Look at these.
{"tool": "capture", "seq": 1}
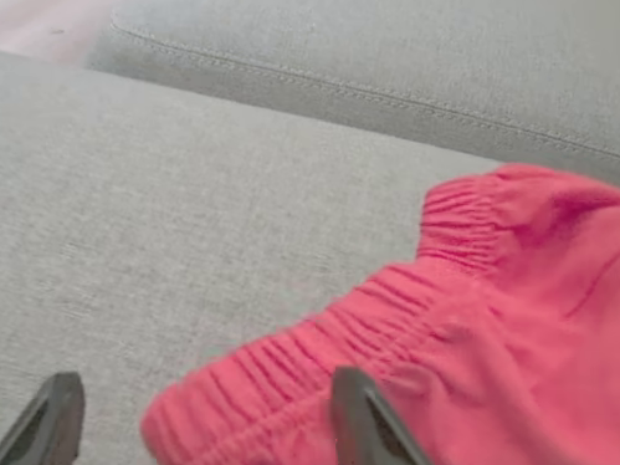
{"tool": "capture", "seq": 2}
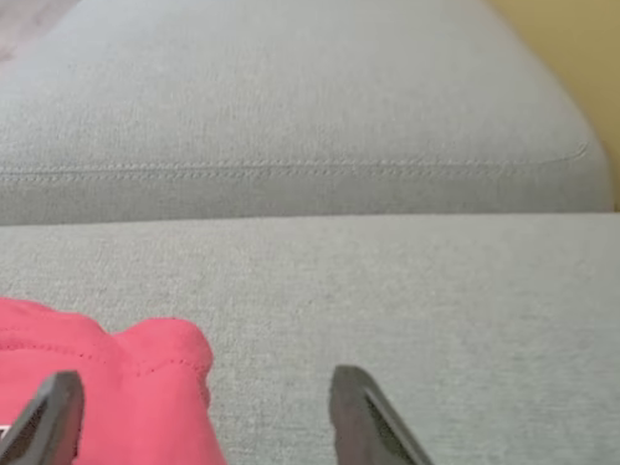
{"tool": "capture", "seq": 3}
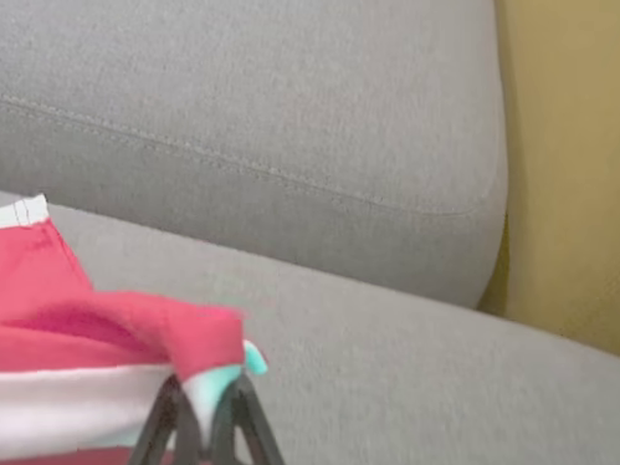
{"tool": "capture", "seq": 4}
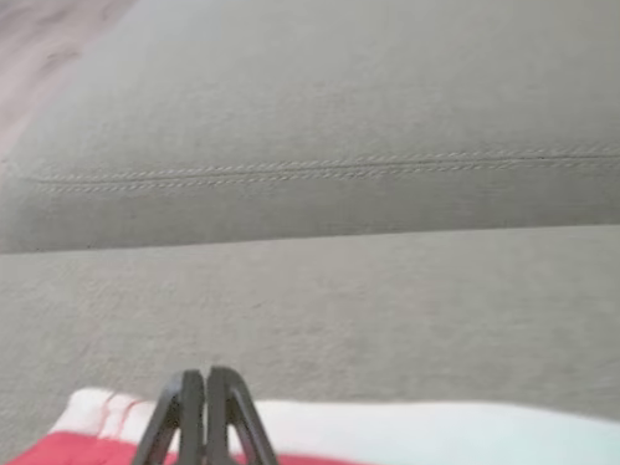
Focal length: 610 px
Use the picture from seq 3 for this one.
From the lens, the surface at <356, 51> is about 52 cm away.
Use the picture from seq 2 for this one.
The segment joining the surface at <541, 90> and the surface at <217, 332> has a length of 43 cm.
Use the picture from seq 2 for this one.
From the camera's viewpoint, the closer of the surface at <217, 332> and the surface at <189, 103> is the surface at <217, 332>.
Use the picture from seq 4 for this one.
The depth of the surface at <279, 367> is 18 cm.
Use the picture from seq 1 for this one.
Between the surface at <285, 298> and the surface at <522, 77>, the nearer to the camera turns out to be the surface at <285, 298>.
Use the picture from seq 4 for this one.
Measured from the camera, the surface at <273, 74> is 45 cm away.
